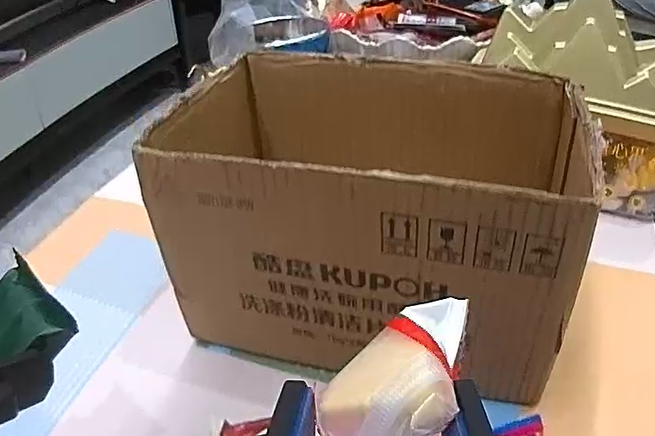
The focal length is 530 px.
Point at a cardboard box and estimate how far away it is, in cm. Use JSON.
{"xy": [319, 193], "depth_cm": 23.3}
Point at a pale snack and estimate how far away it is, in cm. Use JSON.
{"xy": [391, 399], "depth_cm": 10.1}
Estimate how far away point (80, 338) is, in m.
0.35
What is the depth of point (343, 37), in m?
0.52
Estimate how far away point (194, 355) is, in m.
0.34
